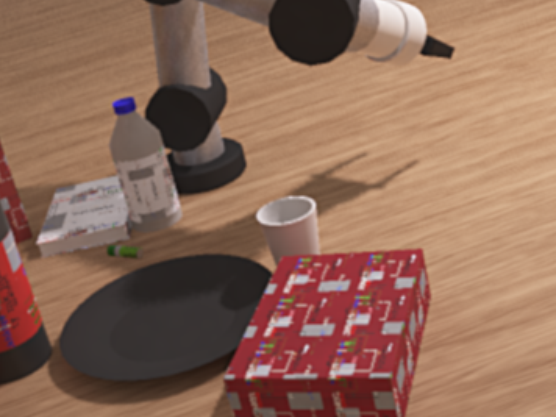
[INFO] further back: the cup @ (289, 233) or the book @ (85, 217): book
[INFO] pixel (206, 281) range from camera (m): 1.19
[INFO] distance from camera to pixel (214, 178) (m): 1.43
[INFO] more distant of pixel (188, 205) / pixel (297, 369): pixel (188, 205)
[INFO] lens-to-pixel (180, 220) distance (m): 1.37
[INFO] range to pixel (130, 122) (m): 1.31
[INFO] pixel (69, 211) depth (from camera) (m): 1.43
